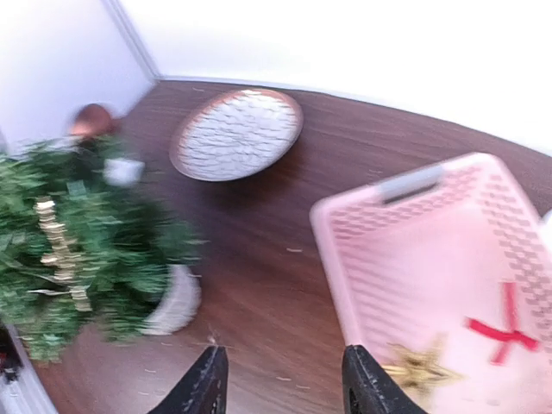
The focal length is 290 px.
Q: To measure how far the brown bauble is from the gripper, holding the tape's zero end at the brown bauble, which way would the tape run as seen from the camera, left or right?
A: right
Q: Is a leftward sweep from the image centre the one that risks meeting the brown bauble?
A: yes
